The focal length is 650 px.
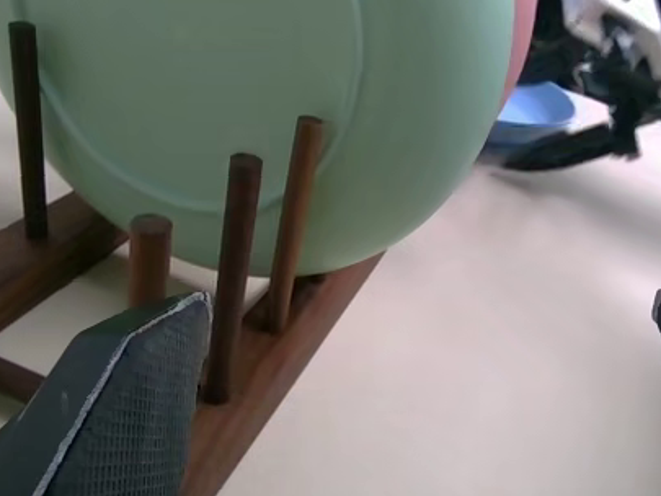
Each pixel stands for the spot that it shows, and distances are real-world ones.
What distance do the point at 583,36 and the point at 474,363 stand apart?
0.789 feet

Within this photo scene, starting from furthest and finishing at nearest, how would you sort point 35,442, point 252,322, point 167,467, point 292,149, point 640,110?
point 640,110 → point 252,322 → point 292,149 → point 167,467 → point 35,442

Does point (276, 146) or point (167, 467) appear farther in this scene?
point (276, 146)

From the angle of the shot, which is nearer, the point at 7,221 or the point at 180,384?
the point at 180,384

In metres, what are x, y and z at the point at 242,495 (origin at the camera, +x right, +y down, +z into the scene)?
(-0.026, 0.075, 0.195)

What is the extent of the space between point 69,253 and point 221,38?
0.113 m

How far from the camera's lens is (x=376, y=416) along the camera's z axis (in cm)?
23.2

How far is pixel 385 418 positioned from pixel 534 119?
369 millimetres

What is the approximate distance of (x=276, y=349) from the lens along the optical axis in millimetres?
224

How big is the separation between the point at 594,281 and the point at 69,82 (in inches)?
10.68

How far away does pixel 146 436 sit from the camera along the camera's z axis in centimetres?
7.8

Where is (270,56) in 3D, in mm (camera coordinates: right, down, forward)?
(-18, -56, 192)

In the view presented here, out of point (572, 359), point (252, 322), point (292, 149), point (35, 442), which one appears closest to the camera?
point (35, 442)

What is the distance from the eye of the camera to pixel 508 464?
8.79 inches

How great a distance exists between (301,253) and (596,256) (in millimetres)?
216

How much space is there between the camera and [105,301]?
256 millimetres

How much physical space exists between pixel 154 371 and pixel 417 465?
15.6 cm

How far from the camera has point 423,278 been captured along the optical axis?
313 mm

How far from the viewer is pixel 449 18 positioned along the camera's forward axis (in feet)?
0.565

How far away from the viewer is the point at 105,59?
0.215m

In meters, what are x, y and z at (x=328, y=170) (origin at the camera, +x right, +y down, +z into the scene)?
(0.000, -0.024, 0.202)

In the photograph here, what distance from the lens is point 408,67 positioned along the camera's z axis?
180mm
